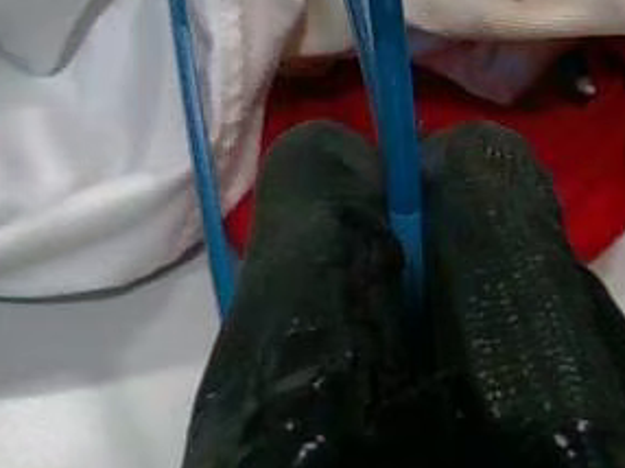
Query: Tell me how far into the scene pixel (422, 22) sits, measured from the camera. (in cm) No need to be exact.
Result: 17 cm
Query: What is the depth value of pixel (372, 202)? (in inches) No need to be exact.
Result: 3 in
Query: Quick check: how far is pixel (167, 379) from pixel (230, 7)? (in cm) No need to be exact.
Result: 7 cm
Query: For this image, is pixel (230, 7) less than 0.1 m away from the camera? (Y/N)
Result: N
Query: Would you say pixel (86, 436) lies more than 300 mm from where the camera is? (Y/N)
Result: N
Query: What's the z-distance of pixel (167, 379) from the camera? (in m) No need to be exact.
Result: 0.18 m
